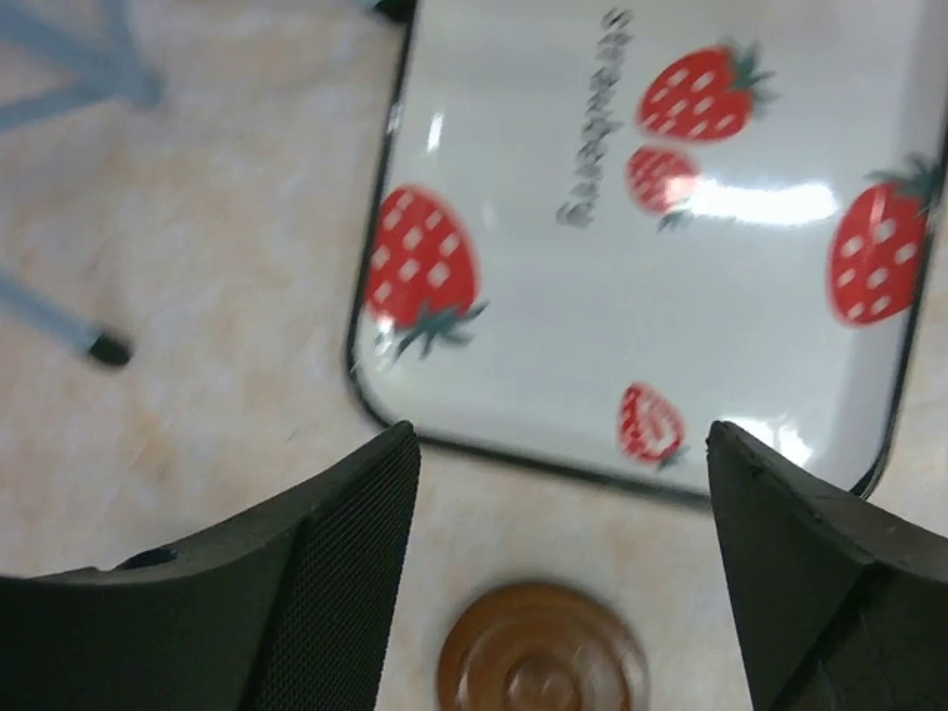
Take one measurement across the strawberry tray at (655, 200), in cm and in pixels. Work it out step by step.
Real size: about 26.6 cm
Opposite edges: (383, 161), (920, 269)
Apparent size = sqrt((920 - 383)^2 + (269 - 161)^2) = 548 px
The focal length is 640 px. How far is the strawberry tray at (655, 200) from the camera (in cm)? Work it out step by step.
Depth = focal length * real size / apparent size = 640 * 26.6 / 548 = 31.1 cm
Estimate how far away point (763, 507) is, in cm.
10.8
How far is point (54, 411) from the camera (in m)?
0.371
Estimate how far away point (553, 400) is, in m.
0.323
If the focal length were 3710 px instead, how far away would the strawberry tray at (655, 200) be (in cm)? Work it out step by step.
Depth = focal length * real size / apparent size = 3710 * 26.6 / 548 = 180.1 cm
